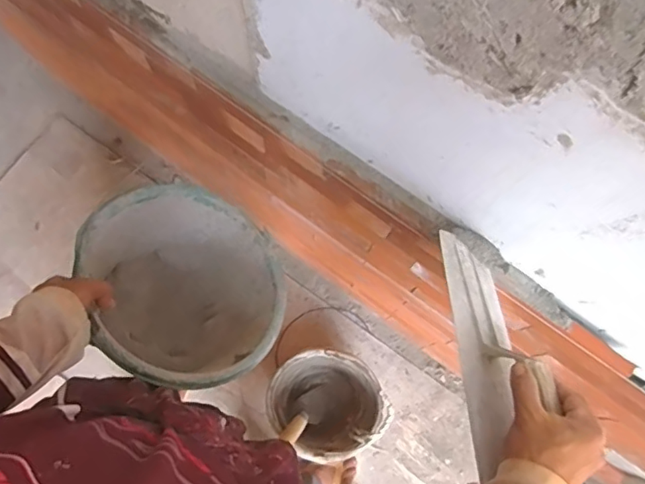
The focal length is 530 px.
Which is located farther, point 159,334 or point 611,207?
point 159,334

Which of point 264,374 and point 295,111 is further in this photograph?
point 264,374

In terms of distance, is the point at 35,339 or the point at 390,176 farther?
the point at 390,176

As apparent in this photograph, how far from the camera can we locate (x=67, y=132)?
154.0 cm

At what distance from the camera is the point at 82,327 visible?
0.523 meters

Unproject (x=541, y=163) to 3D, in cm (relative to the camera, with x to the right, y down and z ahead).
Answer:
(19.5, -7.0, 48.4)

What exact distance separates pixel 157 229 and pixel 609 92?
579 millimetres

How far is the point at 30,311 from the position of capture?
49.4 cm

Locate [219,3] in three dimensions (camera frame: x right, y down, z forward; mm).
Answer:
(-119, -273, 612)

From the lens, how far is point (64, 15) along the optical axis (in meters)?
0.914

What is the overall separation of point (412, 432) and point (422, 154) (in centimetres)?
94.5

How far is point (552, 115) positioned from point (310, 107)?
337mm

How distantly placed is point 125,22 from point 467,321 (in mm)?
647

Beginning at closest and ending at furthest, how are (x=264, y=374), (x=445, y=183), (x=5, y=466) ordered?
(x=5, y=466)
(x=445, y=183)
(x=264, y=374)

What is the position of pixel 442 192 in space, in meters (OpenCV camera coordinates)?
(0.144, -0.059, 0.647)

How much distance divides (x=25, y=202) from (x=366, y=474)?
119.7cm

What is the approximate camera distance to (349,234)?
2.962ft

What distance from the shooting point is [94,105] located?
4.986 ft

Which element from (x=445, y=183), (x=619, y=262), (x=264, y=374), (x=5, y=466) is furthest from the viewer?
(x=264, y=374)

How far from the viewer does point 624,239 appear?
1.631ft

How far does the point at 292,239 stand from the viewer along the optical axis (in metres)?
1.324

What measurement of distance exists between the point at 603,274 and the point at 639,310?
0.067 meters

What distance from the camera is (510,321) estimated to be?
775 millimetres
